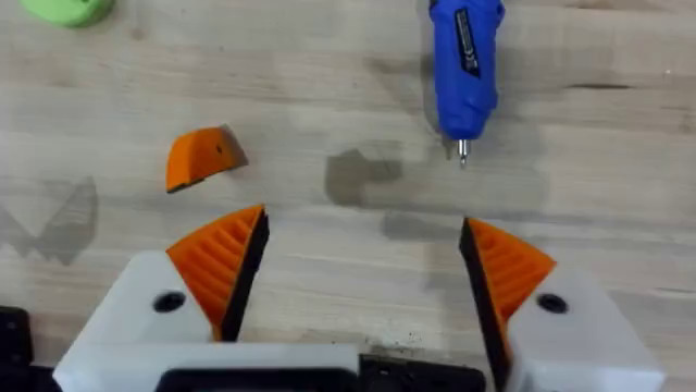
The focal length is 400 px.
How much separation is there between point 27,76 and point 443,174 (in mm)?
405

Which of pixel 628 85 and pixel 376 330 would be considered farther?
pixel 376 330

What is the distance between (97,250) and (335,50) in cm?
32.3

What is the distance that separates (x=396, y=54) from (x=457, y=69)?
63 mm

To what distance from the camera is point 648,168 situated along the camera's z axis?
342 mm

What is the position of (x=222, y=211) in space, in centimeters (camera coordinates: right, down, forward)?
(-12.9, 2.1, 39.2)

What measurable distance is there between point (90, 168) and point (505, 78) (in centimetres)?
40.2

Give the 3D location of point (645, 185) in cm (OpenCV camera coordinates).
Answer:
(25.5, -0.4, 34.6)

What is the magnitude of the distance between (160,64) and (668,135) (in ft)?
1.472

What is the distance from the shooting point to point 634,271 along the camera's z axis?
1.191 feet

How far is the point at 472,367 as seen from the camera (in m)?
0.402

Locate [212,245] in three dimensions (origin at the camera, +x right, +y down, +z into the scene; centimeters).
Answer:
(-5.7, 2.2, 16.2)

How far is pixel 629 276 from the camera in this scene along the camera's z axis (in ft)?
1.197

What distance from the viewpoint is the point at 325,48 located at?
347 mm

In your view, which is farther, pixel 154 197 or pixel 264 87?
pixel 154 197

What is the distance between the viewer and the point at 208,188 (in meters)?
0.388

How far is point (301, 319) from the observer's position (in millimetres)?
410

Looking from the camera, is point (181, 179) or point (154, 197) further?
point (154, 197)

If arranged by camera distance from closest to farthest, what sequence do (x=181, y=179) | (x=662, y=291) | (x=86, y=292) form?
(x=181, y=179) → (x=662, y=291) → (x=86, y=292)

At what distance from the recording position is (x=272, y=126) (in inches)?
14.47

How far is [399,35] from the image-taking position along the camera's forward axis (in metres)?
0.338

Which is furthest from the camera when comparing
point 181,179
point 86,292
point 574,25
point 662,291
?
point 86,292

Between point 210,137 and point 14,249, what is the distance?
28.3cm
